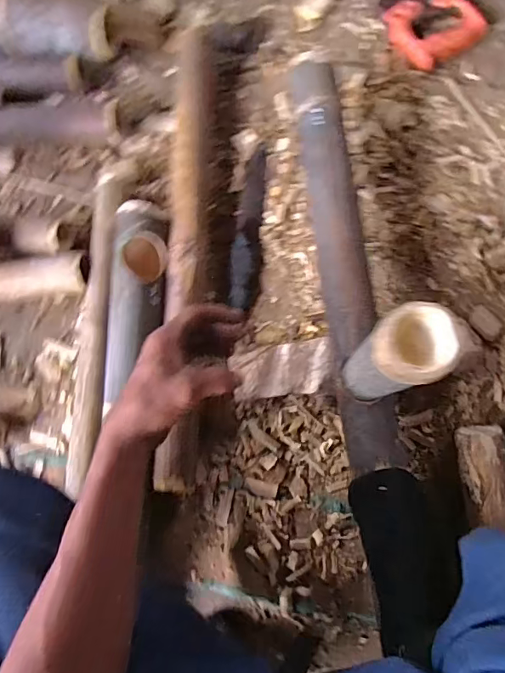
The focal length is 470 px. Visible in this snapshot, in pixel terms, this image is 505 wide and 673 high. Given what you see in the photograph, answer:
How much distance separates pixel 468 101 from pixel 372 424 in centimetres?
52.2

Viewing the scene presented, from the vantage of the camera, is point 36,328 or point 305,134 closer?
point 305,134

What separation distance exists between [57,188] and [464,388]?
668 millimetres

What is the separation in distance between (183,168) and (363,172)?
0.257 m

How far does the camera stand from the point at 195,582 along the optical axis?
2.027ft

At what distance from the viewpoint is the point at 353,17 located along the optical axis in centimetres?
76.5

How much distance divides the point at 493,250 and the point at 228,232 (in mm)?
394

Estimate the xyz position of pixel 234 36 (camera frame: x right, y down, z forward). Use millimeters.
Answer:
(-21, -453, 774)

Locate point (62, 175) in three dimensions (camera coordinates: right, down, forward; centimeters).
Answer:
(-28.2, -23.7, 76.9)

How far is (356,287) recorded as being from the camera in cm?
60.1

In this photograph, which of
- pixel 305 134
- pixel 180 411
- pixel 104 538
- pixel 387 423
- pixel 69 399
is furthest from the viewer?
pixel 69 399

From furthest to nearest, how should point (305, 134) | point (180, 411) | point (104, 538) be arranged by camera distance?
1. point (305, 134)
2. point (180, 411)
3. point (104, 538)

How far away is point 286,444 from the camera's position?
2.117 feet

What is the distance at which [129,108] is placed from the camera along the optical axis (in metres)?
0.778

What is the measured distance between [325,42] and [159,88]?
267 mm

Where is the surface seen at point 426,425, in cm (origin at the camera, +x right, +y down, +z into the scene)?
(24.5, 12.8, 63.1)

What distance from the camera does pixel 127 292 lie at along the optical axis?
2.099ft

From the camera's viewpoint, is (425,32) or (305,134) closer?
(305,134)

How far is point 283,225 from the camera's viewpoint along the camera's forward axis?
70.9 cm

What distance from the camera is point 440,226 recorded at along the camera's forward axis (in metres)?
0.684

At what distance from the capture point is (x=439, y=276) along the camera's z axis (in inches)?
26.40

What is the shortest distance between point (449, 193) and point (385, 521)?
0.477 metres

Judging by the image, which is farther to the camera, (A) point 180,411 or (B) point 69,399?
(B) point 69,399
